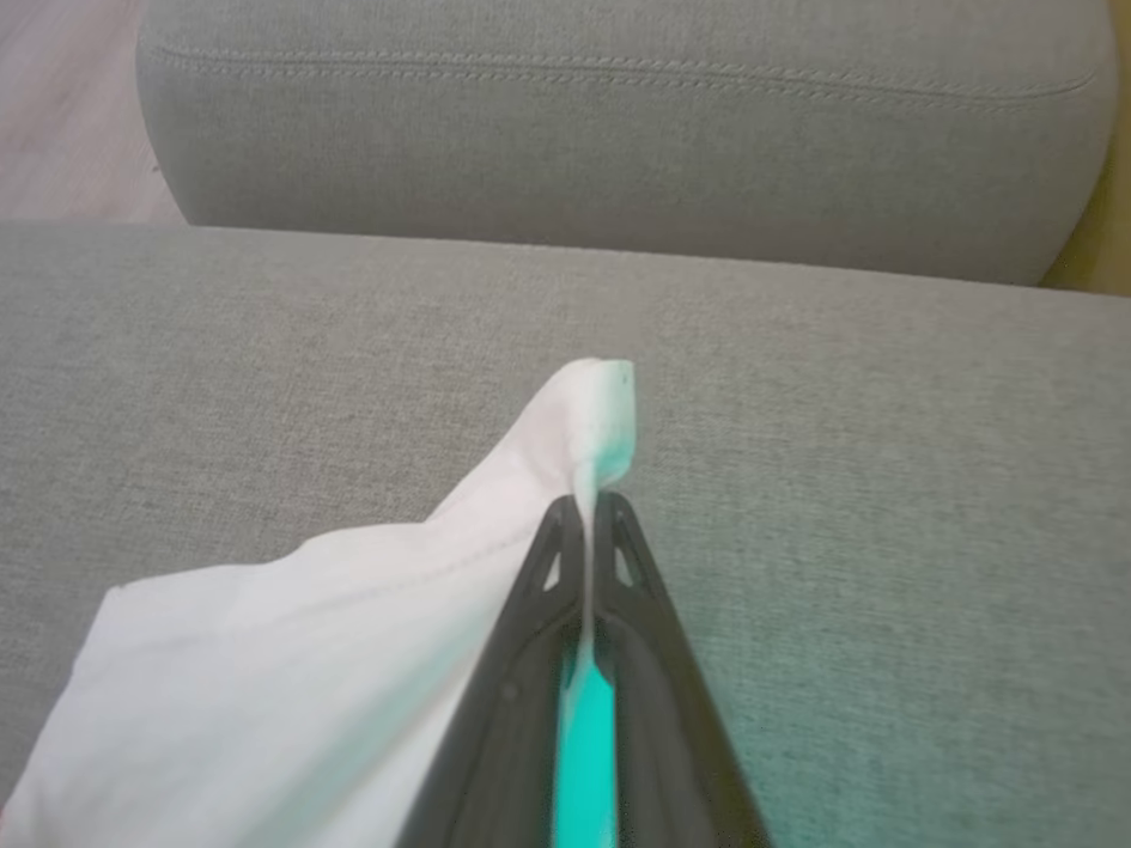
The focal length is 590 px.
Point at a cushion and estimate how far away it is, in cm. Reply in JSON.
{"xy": [847, 126], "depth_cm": 27.7}
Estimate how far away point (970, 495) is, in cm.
14.3
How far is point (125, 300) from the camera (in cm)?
19.6
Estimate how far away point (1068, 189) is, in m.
0.289
